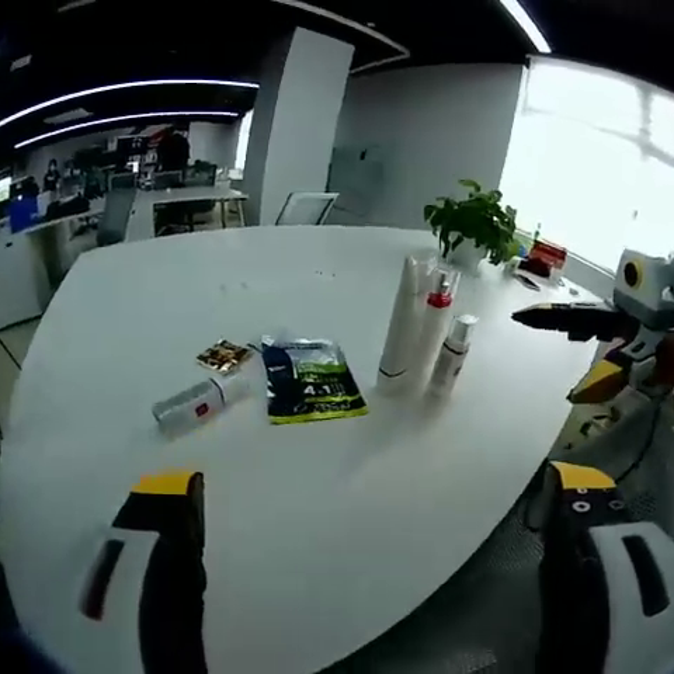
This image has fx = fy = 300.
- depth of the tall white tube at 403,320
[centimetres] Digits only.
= 33.1
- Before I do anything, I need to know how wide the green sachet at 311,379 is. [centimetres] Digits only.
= 11.4
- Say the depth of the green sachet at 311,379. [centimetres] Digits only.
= 37.7
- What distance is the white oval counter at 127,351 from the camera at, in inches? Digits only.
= 13.2
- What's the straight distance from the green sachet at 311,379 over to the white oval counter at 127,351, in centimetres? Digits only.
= 29.6
